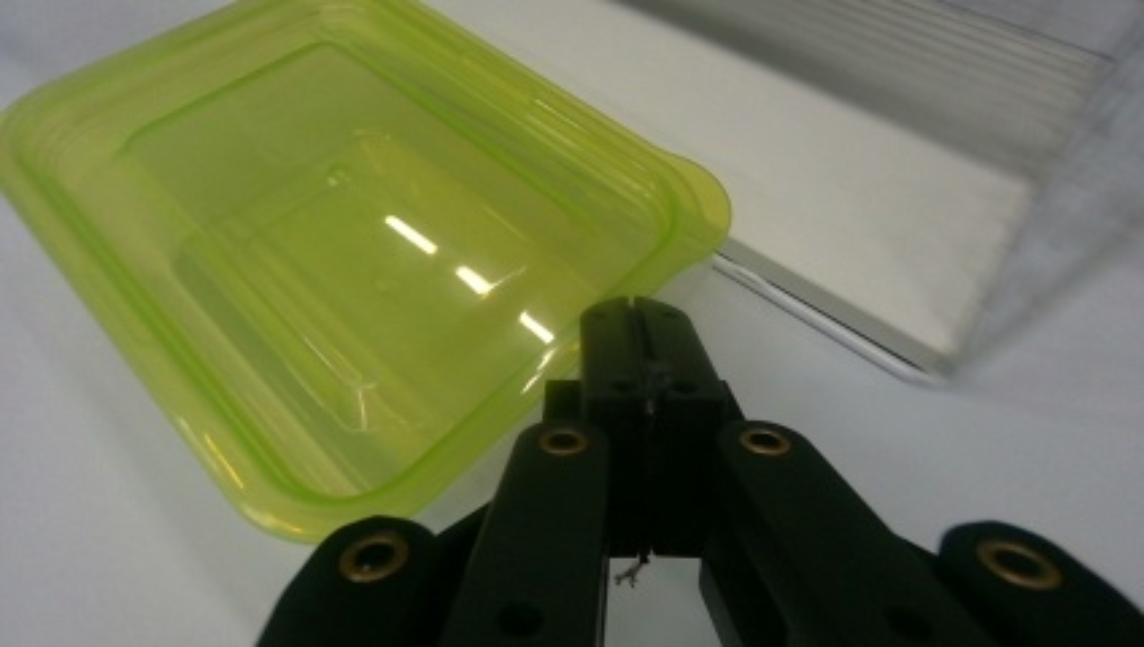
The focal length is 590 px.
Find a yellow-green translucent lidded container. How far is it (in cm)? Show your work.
Location: (335, 243)
Edges: (132, 368), (530, 72)
Size in the image = √((530 - 132)² + (368 - 72)²) = 496 px
Actual size ≈ 14.8 cm
Distance from the camera = focal length · actual size / size in the image = 590 · 14.8 / 496 = 17.6 cm
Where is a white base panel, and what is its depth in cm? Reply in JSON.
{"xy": [867, 203], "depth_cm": 17.7}
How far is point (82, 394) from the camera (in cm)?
15.8
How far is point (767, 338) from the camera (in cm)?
16.9
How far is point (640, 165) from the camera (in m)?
0.18
